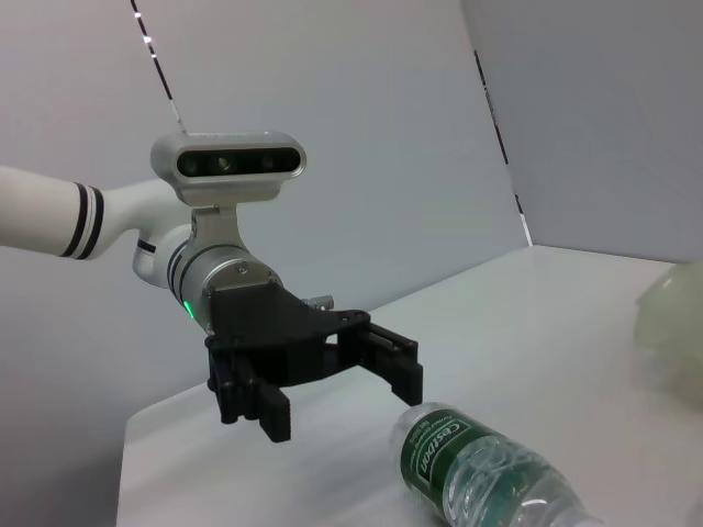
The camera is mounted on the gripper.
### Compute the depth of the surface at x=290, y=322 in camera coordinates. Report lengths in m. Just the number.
0.382

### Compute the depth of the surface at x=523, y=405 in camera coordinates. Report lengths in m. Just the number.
0.522

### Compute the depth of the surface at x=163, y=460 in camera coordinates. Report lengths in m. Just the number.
0.652

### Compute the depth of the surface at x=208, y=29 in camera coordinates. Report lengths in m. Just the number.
0.802

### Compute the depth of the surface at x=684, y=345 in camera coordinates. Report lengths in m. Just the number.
0.472

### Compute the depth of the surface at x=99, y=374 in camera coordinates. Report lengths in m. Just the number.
0.816

